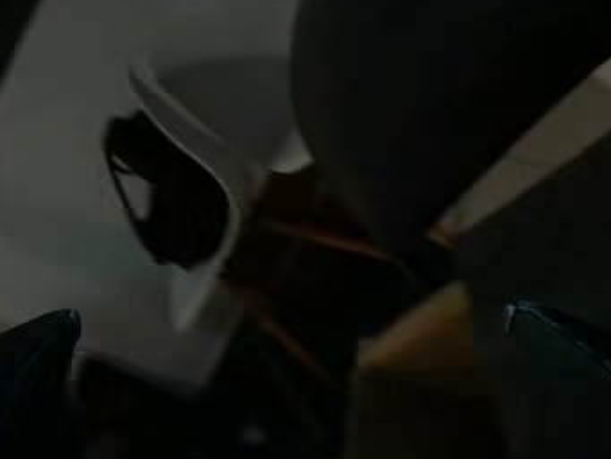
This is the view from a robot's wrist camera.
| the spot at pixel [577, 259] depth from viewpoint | 36 centimetres |
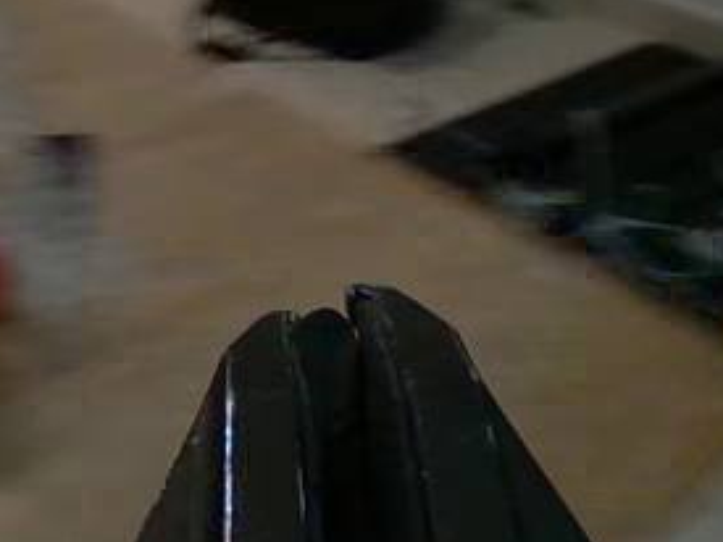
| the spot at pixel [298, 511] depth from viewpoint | 7 centimetres |
